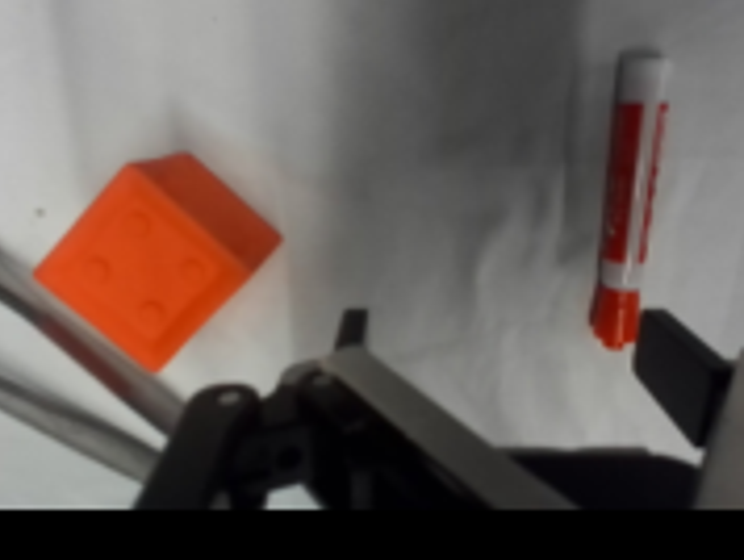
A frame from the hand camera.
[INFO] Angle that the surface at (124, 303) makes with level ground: 1°
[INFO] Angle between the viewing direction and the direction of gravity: 18°
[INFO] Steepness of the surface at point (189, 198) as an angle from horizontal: 88°
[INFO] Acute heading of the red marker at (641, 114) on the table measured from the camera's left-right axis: 90°
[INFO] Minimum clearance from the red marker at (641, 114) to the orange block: 14.3 cm
